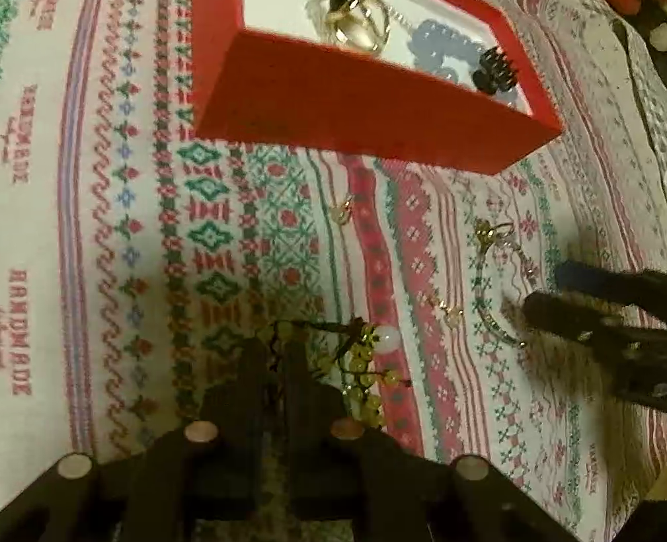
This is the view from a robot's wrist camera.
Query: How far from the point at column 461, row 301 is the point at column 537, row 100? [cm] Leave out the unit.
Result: 12
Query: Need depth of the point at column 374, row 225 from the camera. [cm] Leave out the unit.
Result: 17
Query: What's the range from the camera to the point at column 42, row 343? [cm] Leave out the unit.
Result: 10
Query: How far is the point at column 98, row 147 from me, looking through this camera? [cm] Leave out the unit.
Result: 12
